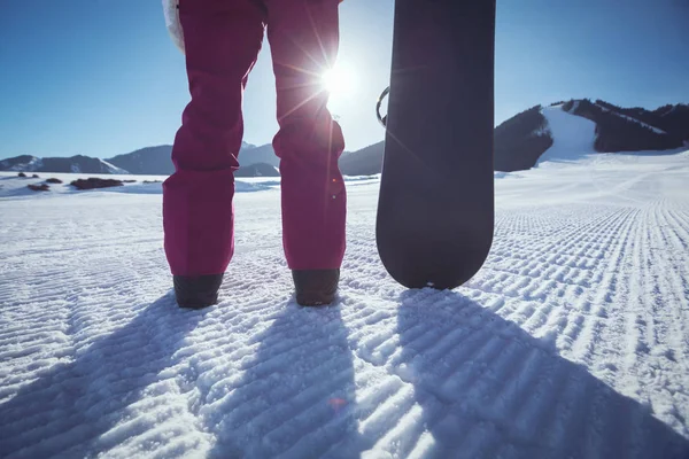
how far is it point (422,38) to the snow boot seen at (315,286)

Looks like 26.1 inches.

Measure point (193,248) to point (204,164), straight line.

About 8.1 inches.

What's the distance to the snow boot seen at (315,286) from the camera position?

I'd estimate 35.8 inches.

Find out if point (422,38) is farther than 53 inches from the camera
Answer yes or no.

no

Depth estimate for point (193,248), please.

35.6 inches or so.

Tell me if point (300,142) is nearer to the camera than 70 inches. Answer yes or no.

yes

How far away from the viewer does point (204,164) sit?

The depth is 35.8 inches.

